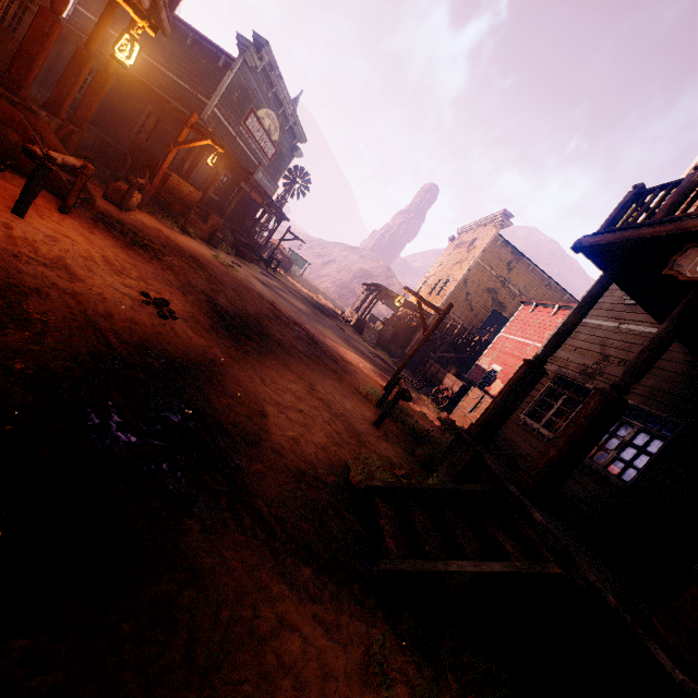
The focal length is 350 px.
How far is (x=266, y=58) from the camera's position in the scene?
16.9 m

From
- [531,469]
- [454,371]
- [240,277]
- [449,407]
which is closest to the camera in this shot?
[531,469]

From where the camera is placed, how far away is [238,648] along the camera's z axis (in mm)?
1704

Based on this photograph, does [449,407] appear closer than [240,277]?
No

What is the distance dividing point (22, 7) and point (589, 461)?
1869 centimetres

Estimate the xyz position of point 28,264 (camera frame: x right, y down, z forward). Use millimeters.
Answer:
(-3325, -878, 3625)

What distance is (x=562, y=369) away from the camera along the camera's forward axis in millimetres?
9258

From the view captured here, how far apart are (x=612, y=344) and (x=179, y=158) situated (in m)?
18.7

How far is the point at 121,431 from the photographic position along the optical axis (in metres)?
2.45

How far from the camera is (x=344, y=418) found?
589cm

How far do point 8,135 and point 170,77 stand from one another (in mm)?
13877

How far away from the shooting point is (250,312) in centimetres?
845

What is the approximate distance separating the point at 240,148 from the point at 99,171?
9964mm

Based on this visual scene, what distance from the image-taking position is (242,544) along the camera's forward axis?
2.25 metres

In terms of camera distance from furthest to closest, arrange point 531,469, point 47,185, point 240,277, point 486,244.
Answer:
point 486,244 > point 240,277 > point 47,185 > point 531,469

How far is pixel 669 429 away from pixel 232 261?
1427cm

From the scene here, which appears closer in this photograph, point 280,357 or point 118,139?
point 280,357

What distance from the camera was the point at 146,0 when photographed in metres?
8.03

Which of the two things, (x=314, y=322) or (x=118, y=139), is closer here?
(x=314, y=322)

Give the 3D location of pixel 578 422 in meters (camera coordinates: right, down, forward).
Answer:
(2.87, 0.92, 4.37)

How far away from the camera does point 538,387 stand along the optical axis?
378 inches

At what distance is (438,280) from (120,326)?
2718 cm

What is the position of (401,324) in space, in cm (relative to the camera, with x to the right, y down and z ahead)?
(377, -175, 2491)
